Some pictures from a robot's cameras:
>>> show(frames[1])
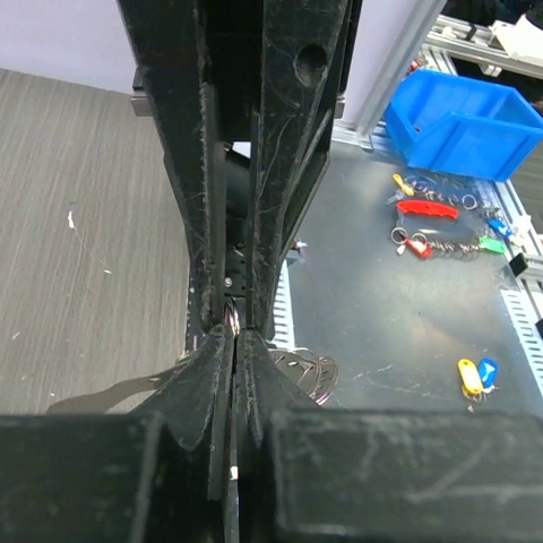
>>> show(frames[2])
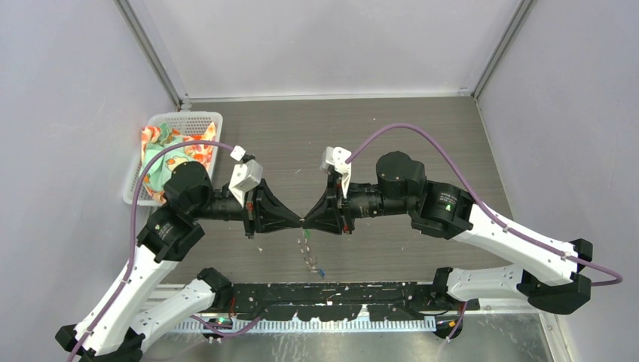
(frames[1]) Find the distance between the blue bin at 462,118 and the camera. 30.4 inches
